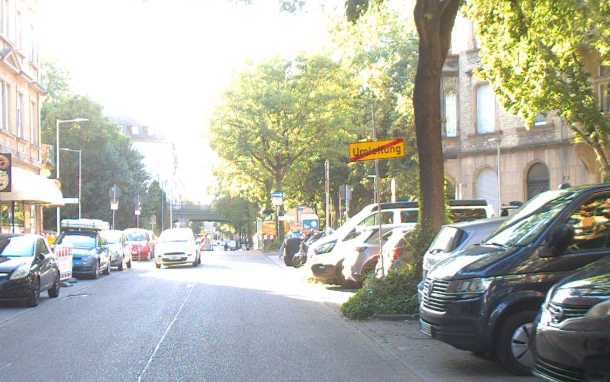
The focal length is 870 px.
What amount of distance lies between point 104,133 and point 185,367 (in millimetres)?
63793

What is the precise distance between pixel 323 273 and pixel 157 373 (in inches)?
506

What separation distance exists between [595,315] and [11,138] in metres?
33.1

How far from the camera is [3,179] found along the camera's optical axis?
32.5m

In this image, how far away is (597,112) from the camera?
3023 cm

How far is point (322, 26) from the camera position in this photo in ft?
63.9

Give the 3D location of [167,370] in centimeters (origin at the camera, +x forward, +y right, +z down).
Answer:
(946, -151, 188)

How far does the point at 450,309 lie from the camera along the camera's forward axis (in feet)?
31.2

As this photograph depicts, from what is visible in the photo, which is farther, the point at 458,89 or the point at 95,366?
the point at 458,89

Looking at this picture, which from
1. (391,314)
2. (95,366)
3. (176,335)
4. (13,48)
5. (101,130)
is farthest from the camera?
(101,130)

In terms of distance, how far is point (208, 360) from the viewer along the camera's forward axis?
403 inches

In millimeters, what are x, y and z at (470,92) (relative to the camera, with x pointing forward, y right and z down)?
(41218, 7662, -4366)

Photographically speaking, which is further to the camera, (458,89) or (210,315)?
(458,89)

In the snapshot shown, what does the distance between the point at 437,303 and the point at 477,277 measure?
743 mm

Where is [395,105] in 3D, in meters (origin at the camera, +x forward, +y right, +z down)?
(66.84, 6.81, -6.13)

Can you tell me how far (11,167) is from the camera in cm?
3260

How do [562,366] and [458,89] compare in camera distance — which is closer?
[562,366]

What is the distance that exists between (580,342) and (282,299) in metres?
12.2

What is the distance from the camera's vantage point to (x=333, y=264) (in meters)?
21.9

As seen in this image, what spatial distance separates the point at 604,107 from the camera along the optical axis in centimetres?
3633

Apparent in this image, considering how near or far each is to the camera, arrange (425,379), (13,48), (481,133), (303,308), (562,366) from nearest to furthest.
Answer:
(562,366) → (425,379) → (303,308) → (13,48) → (481,133)

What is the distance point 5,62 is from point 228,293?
19351 millimetres

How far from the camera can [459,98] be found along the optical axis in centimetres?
4172
